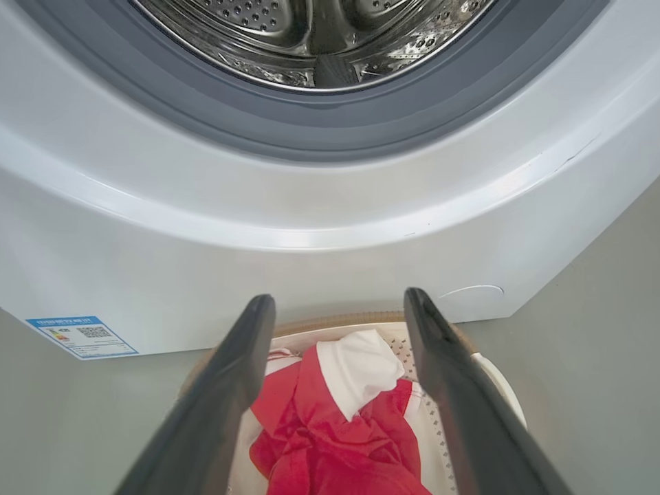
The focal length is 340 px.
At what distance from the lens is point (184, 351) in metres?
0.447

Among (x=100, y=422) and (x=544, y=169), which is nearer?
(x=544, y=169)

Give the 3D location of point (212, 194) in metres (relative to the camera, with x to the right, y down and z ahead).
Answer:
(-0.088, -0.039, 0.256)

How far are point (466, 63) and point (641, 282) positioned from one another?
0.592m

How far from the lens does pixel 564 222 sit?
1.030ft

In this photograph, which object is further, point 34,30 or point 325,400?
point 325,400

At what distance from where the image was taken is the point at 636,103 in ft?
0.696

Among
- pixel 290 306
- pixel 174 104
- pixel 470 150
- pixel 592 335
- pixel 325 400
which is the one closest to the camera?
pixel 174 104

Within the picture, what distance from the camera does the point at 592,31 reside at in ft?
0.608

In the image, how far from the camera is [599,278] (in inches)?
21.94

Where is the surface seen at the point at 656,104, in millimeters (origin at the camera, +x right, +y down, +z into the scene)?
(225, -99, 209)

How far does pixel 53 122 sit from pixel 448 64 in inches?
10.35

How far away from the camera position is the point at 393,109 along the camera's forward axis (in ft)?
0.825

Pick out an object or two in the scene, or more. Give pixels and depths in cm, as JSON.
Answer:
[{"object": "clothes", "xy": [335, 439], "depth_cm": 32.8}, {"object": "blue label", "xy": [82, 337], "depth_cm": 37.4}]

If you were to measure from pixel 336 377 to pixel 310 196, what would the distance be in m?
0.163

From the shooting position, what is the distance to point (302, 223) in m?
0.293

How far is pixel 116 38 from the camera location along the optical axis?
19.5 centimetres

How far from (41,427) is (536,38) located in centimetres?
59.5
